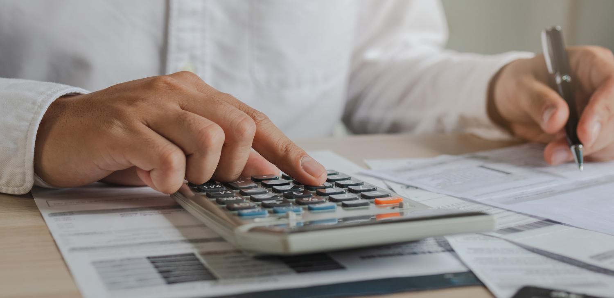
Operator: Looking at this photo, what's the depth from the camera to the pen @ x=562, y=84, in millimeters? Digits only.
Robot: 693
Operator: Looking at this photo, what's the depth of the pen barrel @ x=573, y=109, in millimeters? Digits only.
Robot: 675
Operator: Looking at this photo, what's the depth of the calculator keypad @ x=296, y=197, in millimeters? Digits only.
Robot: 472
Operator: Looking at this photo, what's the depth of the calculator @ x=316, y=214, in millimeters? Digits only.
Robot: 445
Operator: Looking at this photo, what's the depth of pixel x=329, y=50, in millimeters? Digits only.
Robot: 927
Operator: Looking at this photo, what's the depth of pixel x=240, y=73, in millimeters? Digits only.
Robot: 852
